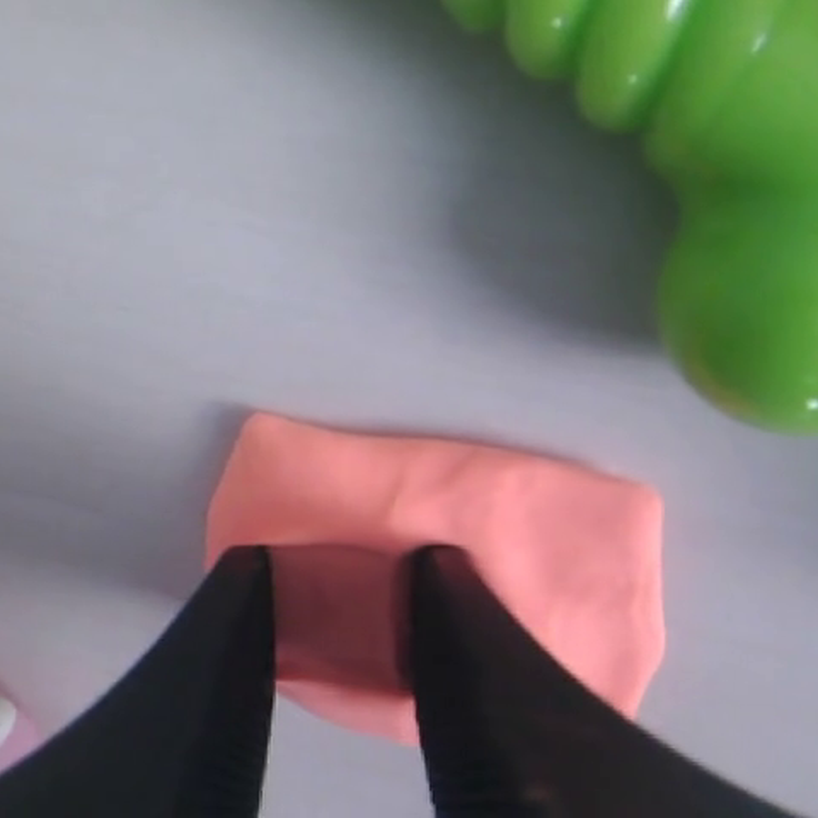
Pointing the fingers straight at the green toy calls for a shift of 38 mm right and 70 mm up.
